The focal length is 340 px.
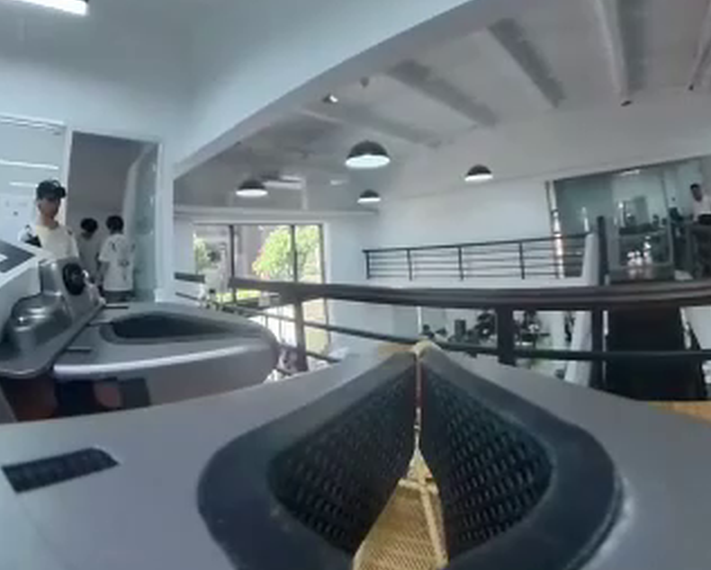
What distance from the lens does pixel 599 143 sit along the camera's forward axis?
4300 mm

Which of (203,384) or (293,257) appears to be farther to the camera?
(293,257)

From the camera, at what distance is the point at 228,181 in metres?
5.380

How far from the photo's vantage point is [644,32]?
91.51 inches

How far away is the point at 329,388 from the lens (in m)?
0.089

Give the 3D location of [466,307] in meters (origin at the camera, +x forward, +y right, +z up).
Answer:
(1.291, 0.423, -0.098)

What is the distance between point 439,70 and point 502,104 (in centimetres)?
157.6

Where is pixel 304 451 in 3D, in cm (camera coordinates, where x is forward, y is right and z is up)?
(7.4, -1.1, -3.6)

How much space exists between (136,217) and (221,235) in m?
2.155

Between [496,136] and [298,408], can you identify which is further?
[496,136]

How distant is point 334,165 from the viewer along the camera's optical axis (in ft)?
19.844

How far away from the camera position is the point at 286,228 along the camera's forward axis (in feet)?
19.917

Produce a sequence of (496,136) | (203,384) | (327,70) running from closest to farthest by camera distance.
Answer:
(203,384), (327,70), (496,136)

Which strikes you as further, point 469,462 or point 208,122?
point 208,122

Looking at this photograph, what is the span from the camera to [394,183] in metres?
6.451

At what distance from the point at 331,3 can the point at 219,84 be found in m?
1.493

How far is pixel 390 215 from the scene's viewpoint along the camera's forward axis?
6756mm

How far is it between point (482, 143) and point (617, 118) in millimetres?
2441

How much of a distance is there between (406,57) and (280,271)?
5051 mm

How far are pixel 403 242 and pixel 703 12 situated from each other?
6.182 m

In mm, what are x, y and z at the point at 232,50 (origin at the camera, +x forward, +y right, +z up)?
(2410, -1125, 1888)

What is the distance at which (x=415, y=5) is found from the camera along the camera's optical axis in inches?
45.69

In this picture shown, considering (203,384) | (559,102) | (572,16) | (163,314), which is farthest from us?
(559,102)
